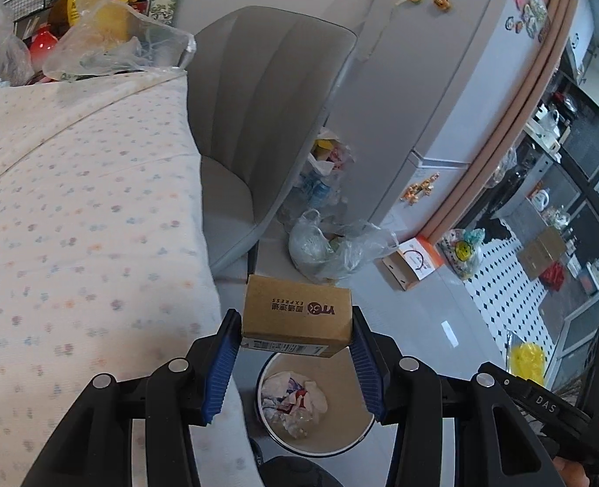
How far does the camera sit from point x=215, y=148? Answer in metres. 0.708
is point x=479, y=97 nearer to camera compared to point x=318, y=75
Return a boolean. False
How far does point x=123, y=308 lie from the point of view of this shot? Answer in metres. 0.141
State how much farther from the camera point x=325, y=72 is than point x=120, y=270. Answer in metres. 0.282
Are the camera and point x=429, y=336 less than 0.57 m apart? Return a boolean. False
